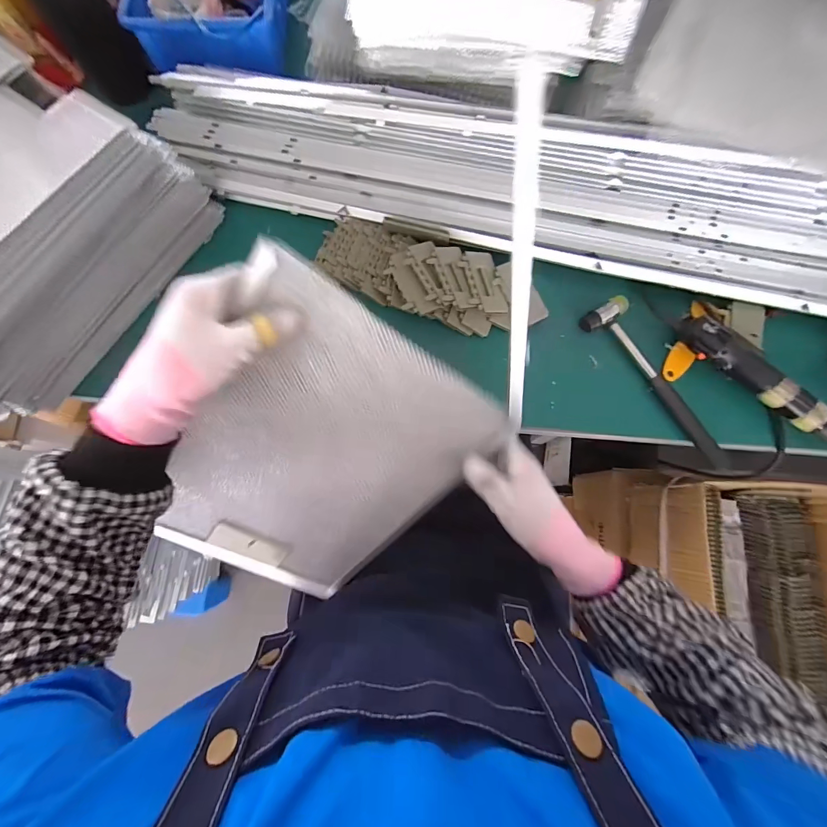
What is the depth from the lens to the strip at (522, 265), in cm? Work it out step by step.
Opposite edges: (532, 56), (520, 426)
True size across the view ≈ 27.3 cm
Apparent size = √((532 − 520)² + (426 − 56)²) = 370 px
Focal length ≈ 380 px
Distance = focal length × true size ÷ apparent size = 380 × 27.3 ÷ 370 = 28.0 cm
